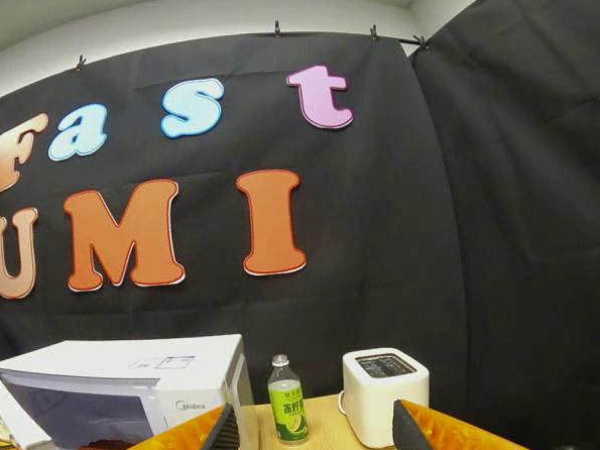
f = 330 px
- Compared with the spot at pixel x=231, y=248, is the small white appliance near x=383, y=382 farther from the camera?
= No.
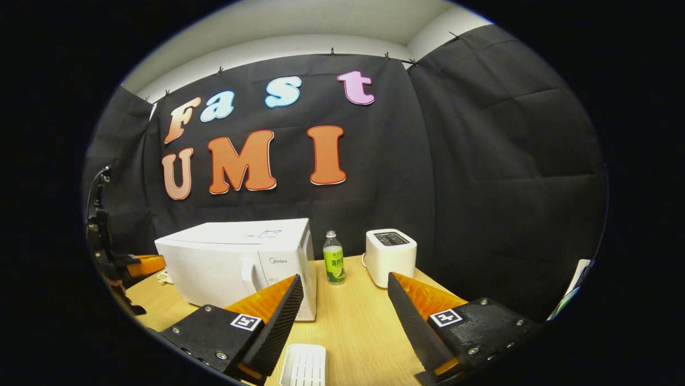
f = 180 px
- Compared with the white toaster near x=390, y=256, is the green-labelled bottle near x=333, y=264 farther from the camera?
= Yes.
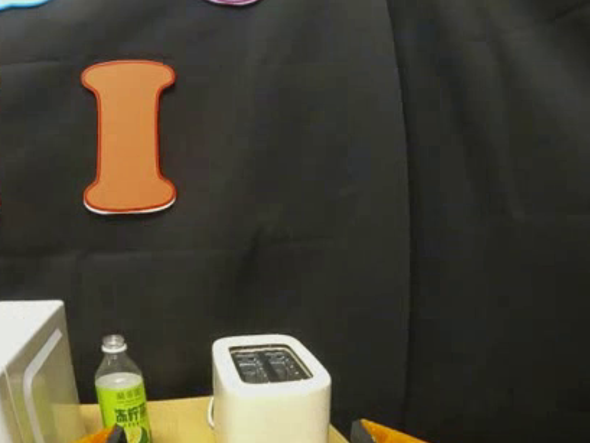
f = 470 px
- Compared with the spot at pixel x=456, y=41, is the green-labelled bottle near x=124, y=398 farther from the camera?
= No.
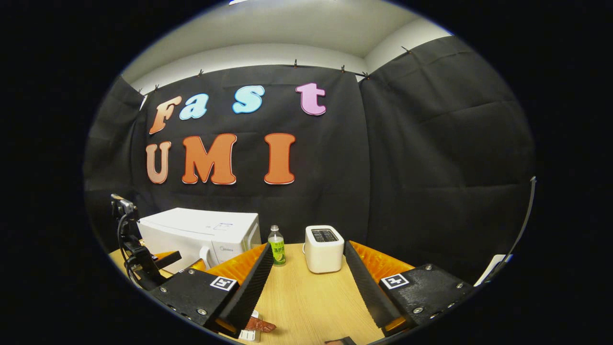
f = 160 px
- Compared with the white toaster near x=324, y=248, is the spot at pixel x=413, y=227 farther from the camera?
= Yes.
